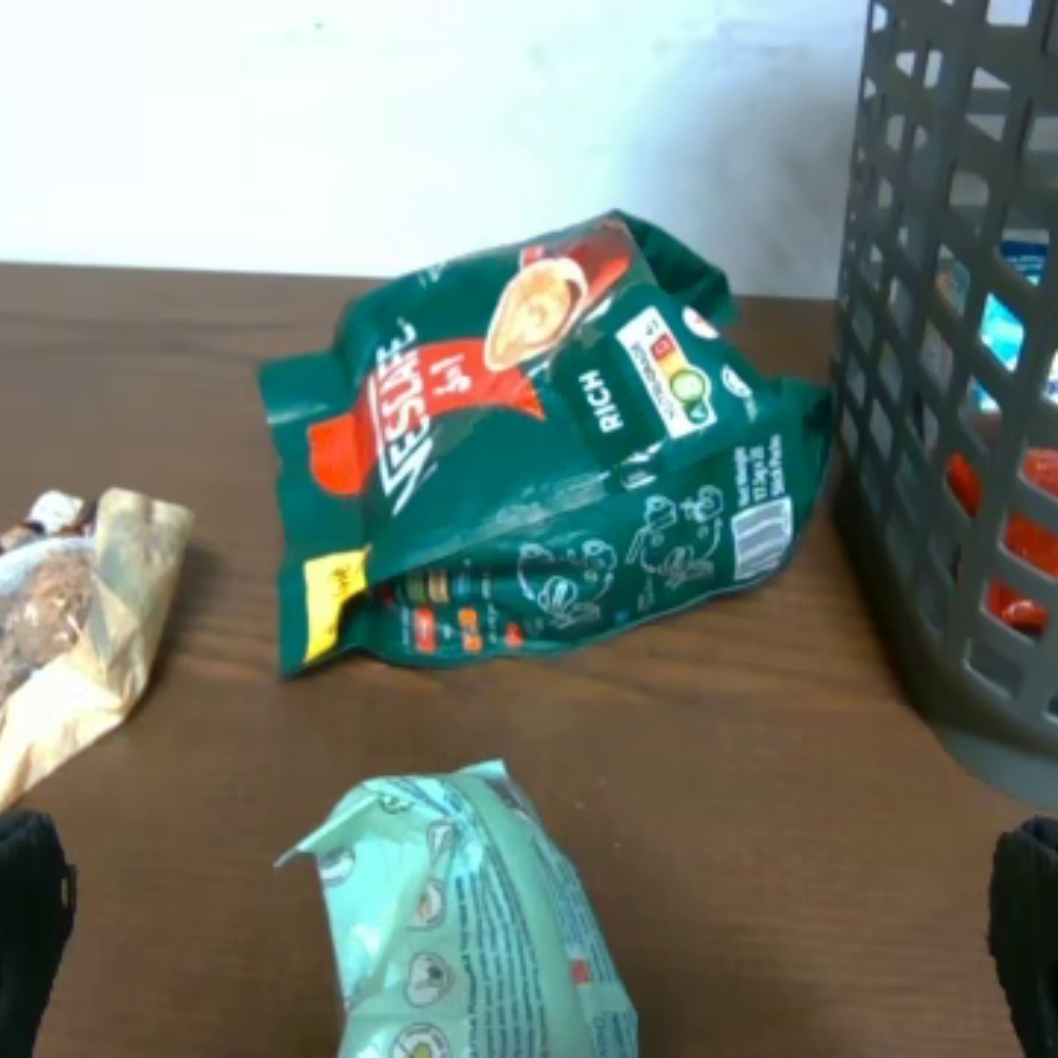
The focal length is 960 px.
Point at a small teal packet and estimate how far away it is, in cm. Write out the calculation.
Pixel: (477, 974)
Edge pixels: (338, 969), (582, 893)
Apparent size = √((582 - 338)² + (969 - 893)²) = 256 px
True size ≈ 5.9 cm
Depth = focal length × true size / apparent size = 960 × 5.9 / 256 = 22.1 cm
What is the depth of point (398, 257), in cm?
60.7
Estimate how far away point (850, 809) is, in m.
0.293
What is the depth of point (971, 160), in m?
0.242
